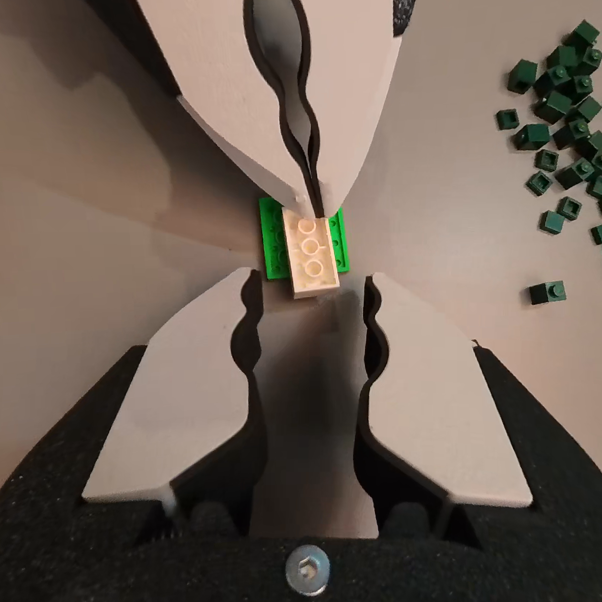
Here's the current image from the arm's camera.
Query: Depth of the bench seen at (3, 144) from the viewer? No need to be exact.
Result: Approx. 15 centimeters
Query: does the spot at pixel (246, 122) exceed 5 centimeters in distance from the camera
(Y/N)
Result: Y
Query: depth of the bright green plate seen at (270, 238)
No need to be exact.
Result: Approx. 15 centimeters
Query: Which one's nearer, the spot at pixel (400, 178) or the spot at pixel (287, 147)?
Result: The spot at pixel (287, 147)
